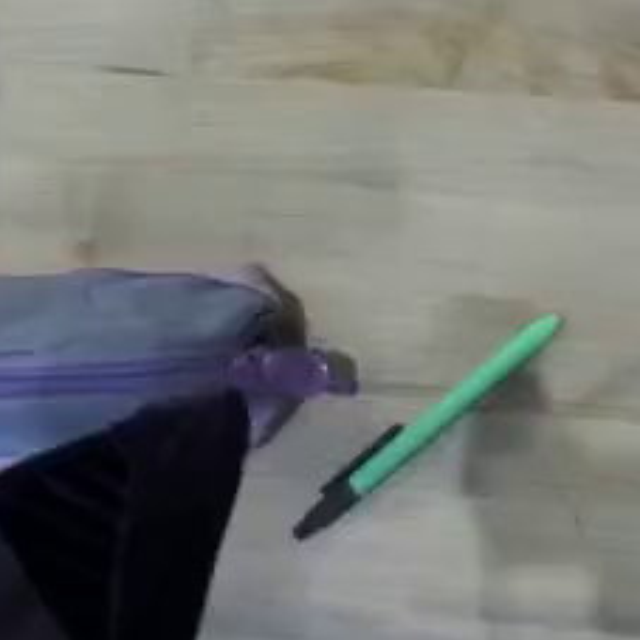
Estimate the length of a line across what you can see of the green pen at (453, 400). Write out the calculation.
Real size ≈ 14.5 cm
Opposite edges: (294, 532), (555, 317)
Size in pixels = √((555 - 294)² + (532 - 317)²) = 338 px
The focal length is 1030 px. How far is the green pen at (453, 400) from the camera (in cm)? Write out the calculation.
Distance = focal length · real size / size in pixels = 1030 · 14.5 / 338 = 44.2 cm
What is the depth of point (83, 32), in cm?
47.6
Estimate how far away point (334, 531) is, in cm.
44.6
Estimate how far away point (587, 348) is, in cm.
43.8
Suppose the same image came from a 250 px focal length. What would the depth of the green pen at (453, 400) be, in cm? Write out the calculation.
Distance = focal length · real size / size in pixels = 250 · 14.5 / 338 = 10.7 cm
